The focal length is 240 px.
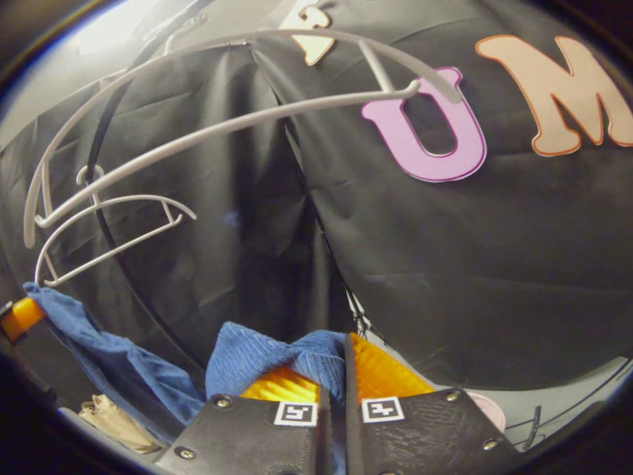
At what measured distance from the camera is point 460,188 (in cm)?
43.0

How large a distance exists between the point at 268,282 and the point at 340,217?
0.314 meters

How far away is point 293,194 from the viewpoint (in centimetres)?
74.3

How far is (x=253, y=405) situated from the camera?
0.202 ft

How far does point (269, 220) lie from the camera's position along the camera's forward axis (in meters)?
0.703

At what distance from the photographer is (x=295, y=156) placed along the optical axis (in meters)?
0.771

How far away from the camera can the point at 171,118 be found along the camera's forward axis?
0.570 meters

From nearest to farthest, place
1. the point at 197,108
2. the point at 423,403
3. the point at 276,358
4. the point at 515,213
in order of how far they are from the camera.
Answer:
the point at 423,403
the point at 276,358
the point at 515,213
the point at 197,108

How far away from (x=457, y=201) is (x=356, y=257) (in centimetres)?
36.8

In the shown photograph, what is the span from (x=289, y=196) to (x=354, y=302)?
18.33 inches

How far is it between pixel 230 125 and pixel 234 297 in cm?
63.5

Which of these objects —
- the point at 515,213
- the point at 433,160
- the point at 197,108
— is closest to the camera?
the point at 515,213

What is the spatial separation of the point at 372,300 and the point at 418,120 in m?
0.619

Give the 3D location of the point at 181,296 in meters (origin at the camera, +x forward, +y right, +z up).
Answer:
(0.620, -0.416, -0.203)

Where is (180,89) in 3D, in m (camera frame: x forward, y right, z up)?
(0.576, -0.495, 0.594)

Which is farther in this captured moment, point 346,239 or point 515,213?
point 346,239

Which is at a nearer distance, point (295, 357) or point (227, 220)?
point (295, 357)

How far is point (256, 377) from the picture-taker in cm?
8.6

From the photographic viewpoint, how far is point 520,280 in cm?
37.7

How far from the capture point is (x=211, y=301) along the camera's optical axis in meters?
0.645

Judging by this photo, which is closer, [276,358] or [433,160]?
[276,358]

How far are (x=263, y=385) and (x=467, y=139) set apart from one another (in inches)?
20.33

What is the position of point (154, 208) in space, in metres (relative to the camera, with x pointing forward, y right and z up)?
(0.575, -0.478, 0.096)
